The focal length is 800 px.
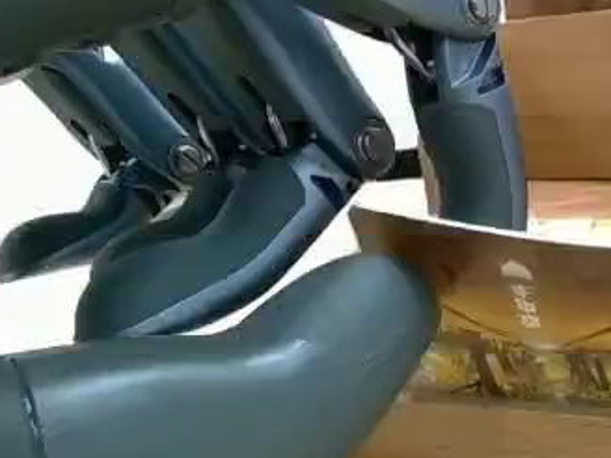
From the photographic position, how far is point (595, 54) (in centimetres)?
21.7

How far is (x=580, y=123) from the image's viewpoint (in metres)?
0.229

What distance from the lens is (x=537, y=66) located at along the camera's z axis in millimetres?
228

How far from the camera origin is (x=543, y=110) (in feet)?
0.766

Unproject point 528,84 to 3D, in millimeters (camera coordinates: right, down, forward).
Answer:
(67, -44, 232)

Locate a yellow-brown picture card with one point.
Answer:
(582, 326)

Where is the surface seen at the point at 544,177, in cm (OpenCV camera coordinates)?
(7.6, -1.6, 24.4)

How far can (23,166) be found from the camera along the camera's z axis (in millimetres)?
554

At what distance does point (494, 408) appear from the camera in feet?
0.426

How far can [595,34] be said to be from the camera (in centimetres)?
21.5

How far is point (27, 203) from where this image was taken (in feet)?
1.820
